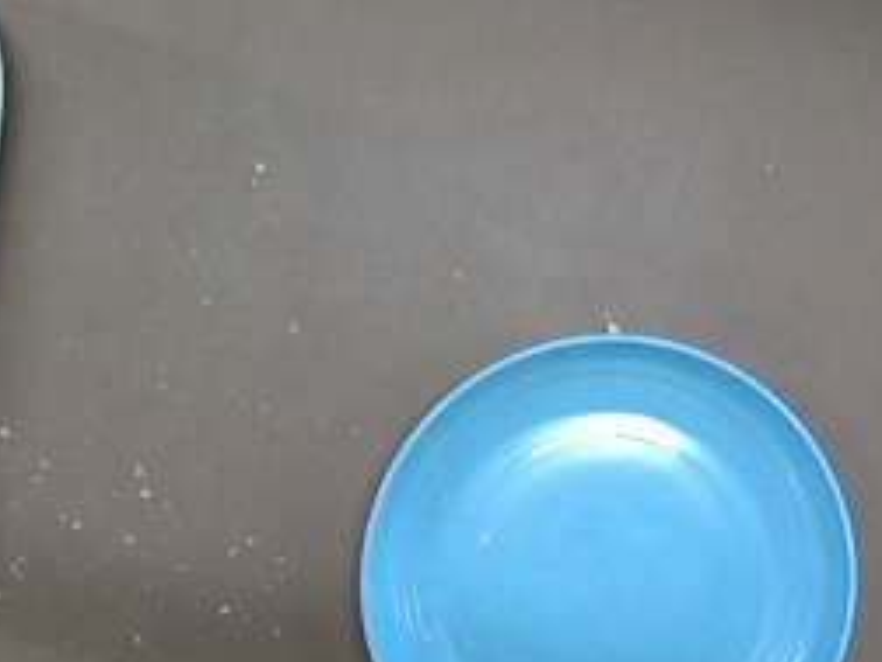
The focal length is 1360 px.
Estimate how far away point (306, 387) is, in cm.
54.6
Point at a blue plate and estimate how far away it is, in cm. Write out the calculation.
Location: (607, 558)
Endpoints: (362, 581), (855, 581)
Size in the image = 855 - 362 = 493 px
True size ≈ 19.9 cm
Distance = focal length × true size / size in the image = 1360 × 19.9 / 493 = 54.9 cm
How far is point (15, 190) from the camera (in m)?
0.53
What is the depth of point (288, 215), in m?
0.54
